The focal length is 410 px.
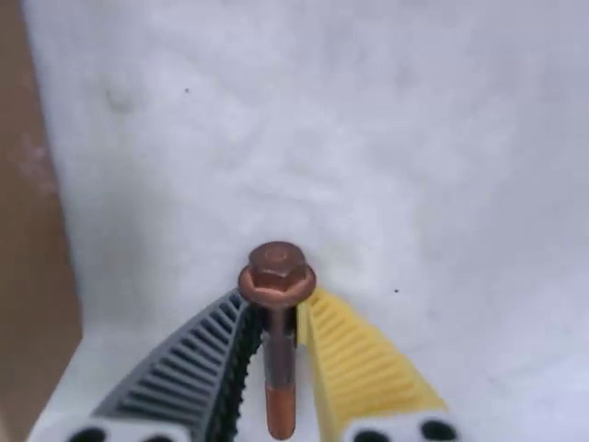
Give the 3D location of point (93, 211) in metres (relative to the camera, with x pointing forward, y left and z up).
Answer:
(0.116, 0.056, 0.003)

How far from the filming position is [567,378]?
13.9cm

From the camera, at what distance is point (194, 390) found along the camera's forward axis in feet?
0.28

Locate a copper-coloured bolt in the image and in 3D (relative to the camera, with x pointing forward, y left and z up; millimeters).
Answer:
[277,277], at (107, 5, -14)

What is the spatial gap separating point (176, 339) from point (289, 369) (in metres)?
0.04

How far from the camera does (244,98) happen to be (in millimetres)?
104

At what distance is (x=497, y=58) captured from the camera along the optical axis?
0.327 feet

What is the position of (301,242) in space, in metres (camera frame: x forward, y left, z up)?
(0.120, -0.002, -0.006)

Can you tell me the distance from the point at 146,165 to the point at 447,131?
0.259 ft

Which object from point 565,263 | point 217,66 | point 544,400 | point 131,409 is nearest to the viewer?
point 131,409

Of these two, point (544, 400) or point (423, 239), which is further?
point (544, 400)

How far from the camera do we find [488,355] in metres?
0.14

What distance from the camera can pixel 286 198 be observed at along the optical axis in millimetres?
114

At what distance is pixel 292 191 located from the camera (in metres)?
0.11

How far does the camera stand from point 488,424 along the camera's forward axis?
147 millimetres

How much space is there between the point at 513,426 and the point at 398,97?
12.5cm

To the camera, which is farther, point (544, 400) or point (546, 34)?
point (544, 400)

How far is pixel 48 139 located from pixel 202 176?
0.132 feet
